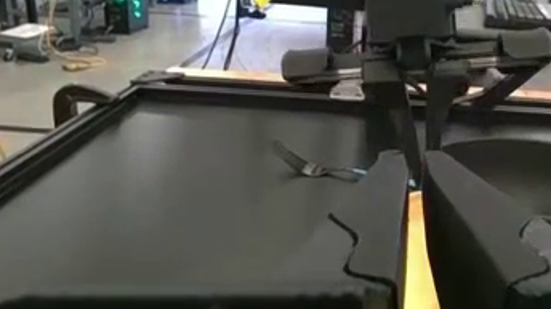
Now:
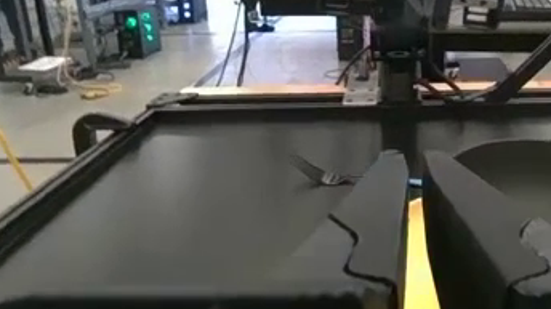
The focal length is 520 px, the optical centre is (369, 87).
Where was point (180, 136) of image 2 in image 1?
[163, 115]
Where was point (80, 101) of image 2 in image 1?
[62, 72]
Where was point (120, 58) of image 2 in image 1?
[106, 32]
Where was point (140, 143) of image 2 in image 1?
[121, 119]
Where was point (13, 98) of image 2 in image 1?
out of view
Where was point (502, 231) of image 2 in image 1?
on the gripper
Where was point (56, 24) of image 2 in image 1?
out of view
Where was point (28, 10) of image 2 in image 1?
out of view
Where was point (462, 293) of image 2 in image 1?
on the gripper
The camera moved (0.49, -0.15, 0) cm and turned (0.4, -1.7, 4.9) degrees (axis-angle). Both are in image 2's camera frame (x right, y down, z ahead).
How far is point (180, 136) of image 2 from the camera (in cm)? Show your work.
Same point in image 1: (163, 115)
Lens distortion: small
Corrected for the turn = (163, 115) rotated by (-0.4, 1.7, -4.9) degrees = (184, 135)
Shift in x = 184 - 180 = 4 px, too small to triangulate
Depth ≈ 69.7 cm
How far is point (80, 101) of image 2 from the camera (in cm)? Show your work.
Same point in image 1: (62, 72)
Lens distortion: small
Corrected for the turn = (62, 72) rotated by (-0.4, 1.7, -4.9) degrees = (82, 101)
Shift in x = 82 - 80 = 2 px, too small to triangulate
Depth ≈ 351.3 cm
